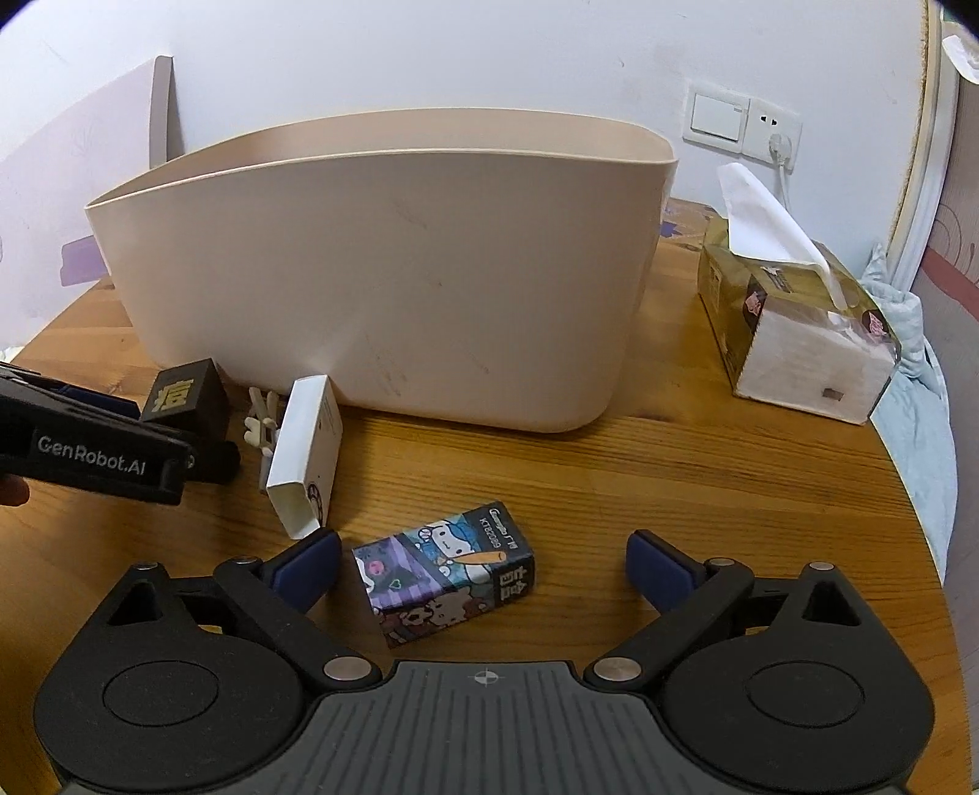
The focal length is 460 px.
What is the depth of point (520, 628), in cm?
13.6
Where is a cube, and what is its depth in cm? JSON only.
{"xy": [184, 395], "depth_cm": 16.9}
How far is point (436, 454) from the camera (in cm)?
18.9
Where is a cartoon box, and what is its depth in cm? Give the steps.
Location: (450, 581)
Edges: (368, 599), (528, 544)
Size in pixels = √((528 - 368)² + (599 - 544)²) = 169 px
True size ≈ 4.9 cm
Distance from the camera = focal length × true size / size in pixels = 460 × 4.9 / 169 = 13.3 cm
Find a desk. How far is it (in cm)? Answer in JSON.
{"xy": [704, 490], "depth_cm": 17.6}
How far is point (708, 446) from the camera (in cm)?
19.4
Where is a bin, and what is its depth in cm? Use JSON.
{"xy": [392, 276], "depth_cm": 13.9}
